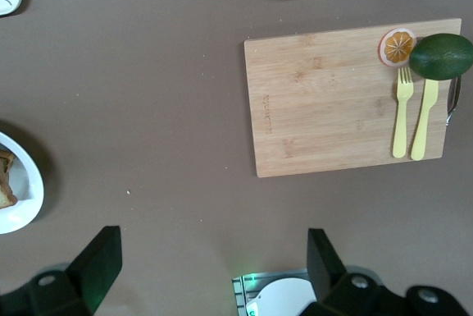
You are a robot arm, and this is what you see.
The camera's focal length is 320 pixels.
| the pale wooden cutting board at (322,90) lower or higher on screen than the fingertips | higher |
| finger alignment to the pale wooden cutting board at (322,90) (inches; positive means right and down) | (5.9, -2.6) |
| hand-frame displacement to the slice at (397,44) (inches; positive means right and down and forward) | (10.0, -5.4, 13.0) |
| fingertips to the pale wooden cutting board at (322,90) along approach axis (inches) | 13.8 |
